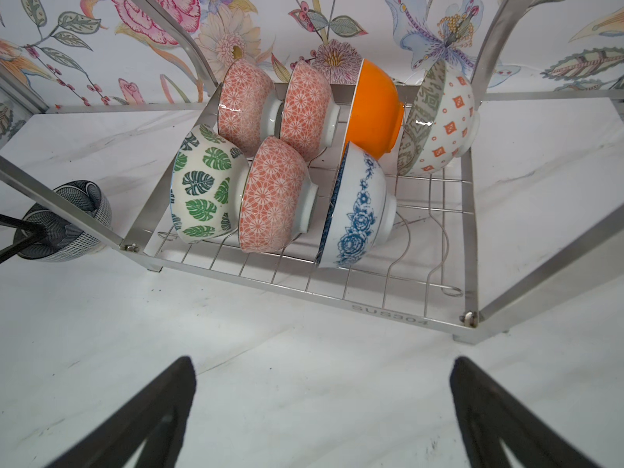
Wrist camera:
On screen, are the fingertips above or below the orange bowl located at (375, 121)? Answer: The fingertips appear below the orange bowl located at (375, 121) in the image.
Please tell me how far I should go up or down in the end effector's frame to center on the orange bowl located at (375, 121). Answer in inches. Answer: Move 2.2 inches up.
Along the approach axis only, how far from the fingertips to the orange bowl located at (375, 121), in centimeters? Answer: 22.1 centimeters forward.
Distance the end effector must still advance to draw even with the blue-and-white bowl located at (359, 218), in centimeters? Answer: About 12.4 centimeters.
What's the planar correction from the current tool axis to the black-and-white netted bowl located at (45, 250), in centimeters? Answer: It's 34.4 centimeters left and 8.4 centimeters down.
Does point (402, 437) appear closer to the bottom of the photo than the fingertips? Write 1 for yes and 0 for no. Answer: 1.
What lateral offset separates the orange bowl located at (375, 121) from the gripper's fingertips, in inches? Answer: 2.1 inches right, more or less.
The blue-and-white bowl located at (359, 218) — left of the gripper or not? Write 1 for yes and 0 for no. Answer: 0
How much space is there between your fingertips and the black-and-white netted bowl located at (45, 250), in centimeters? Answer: 41.2 centimeters away.
